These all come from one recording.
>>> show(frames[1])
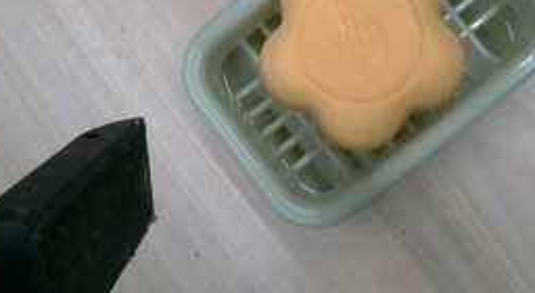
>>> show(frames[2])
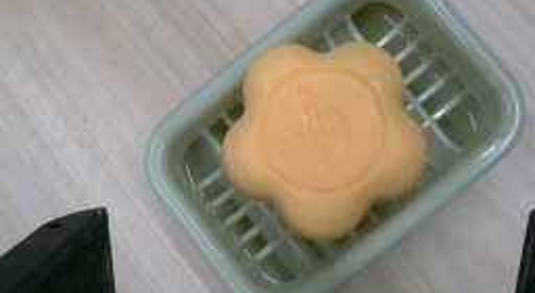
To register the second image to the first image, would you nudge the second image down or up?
Up.
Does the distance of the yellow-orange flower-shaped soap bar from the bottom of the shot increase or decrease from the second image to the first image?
Increase.
